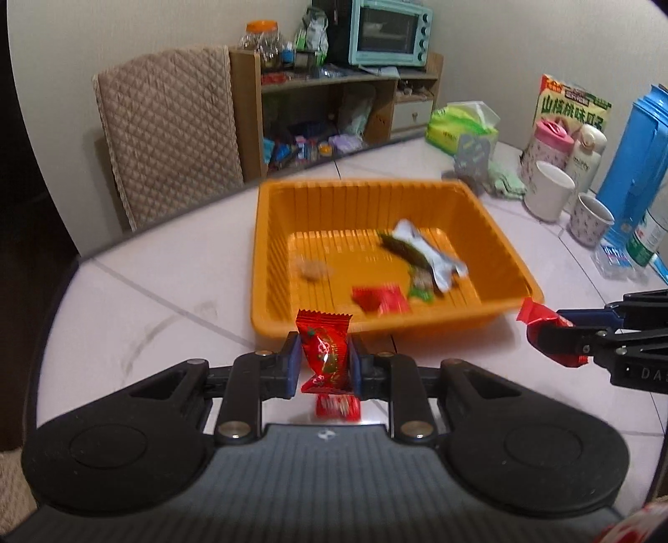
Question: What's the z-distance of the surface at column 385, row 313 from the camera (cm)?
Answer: 29.8 cm

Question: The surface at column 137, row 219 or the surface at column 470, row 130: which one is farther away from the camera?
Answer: the surface at column 137, row 219

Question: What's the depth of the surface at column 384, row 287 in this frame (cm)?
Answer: 31.9 cm

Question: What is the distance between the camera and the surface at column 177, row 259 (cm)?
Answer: 36.3 cm

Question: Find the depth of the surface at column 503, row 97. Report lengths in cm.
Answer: 100.5 cm

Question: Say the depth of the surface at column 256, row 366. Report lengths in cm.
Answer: 9.1 cm

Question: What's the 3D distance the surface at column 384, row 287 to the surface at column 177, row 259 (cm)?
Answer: 25.4 cm

